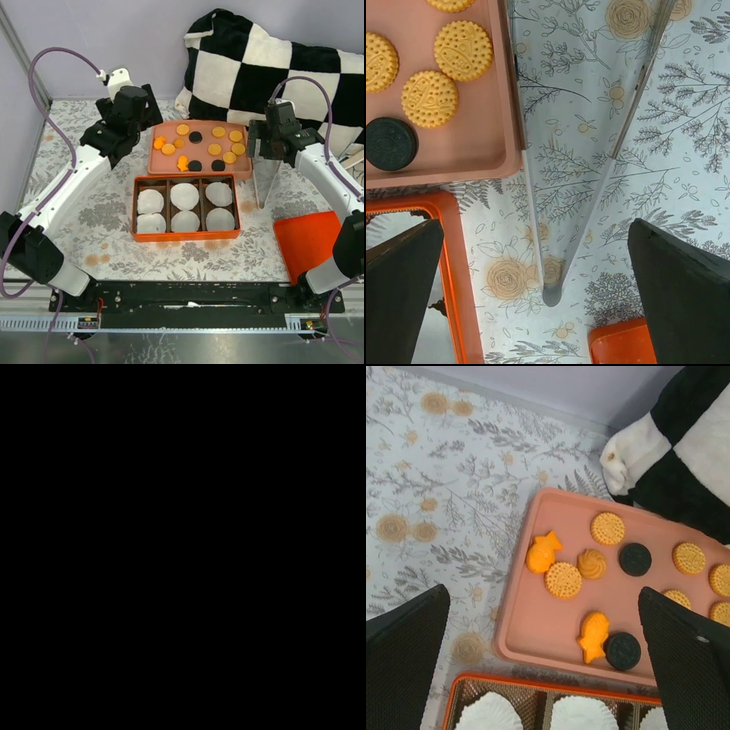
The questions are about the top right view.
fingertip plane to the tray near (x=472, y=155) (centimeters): 12.3
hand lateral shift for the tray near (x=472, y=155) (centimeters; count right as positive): -5.4
